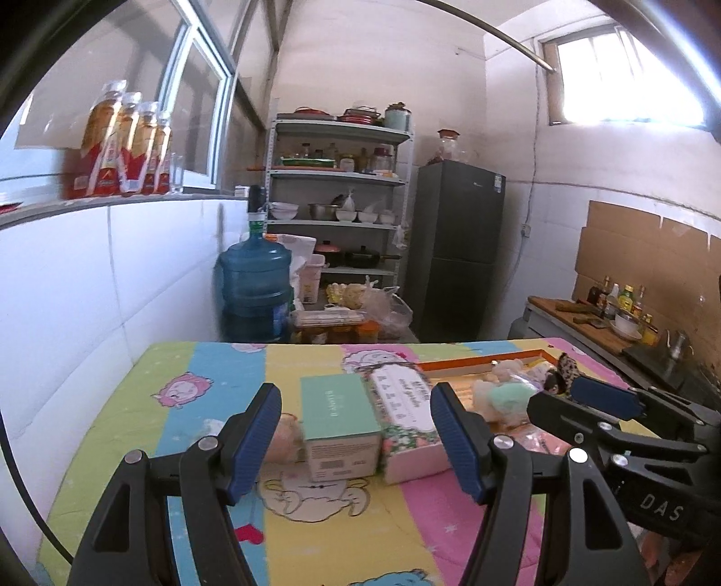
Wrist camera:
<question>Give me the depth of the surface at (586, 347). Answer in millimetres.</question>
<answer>827 mm</answer>
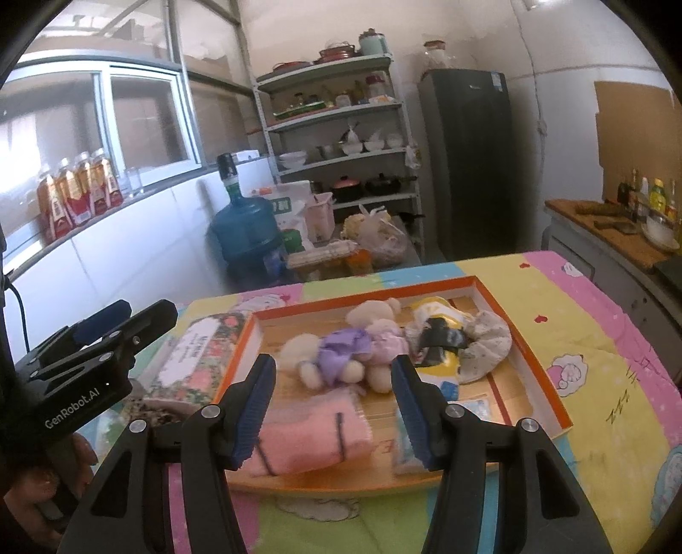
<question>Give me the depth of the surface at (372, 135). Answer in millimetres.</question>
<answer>1608 mm</answer>
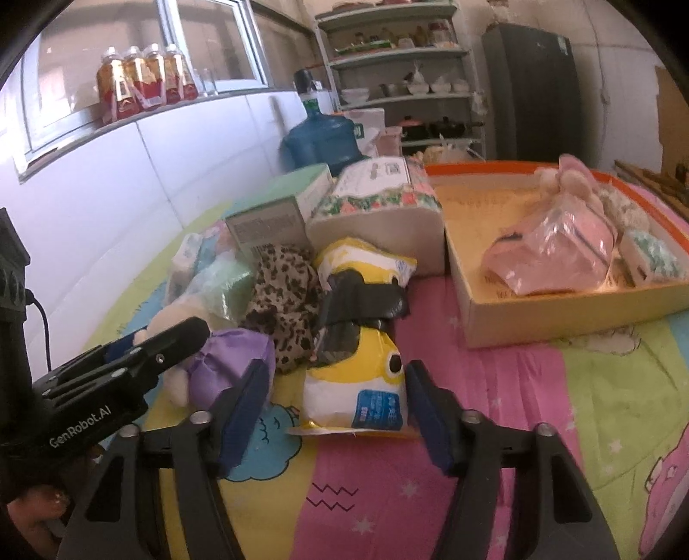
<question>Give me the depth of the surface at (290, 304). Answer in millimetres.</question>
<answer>161 mm</answer>
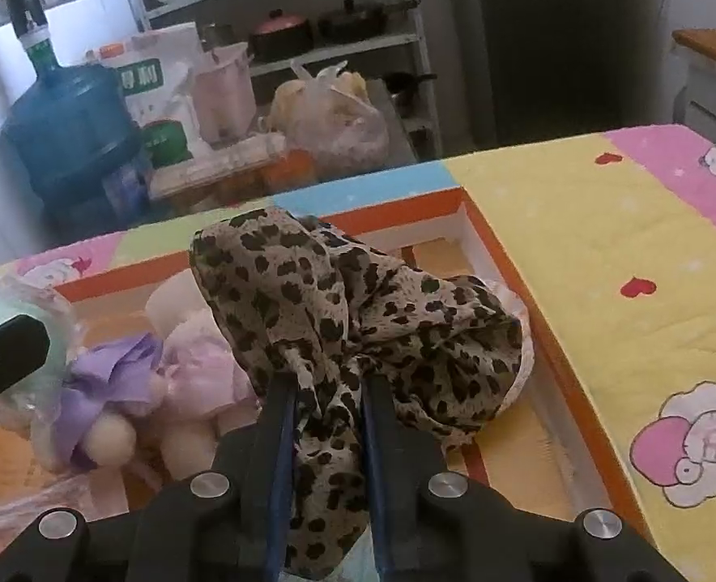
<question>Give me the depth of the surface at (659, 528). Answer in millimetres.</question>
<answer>132 mm</answer>
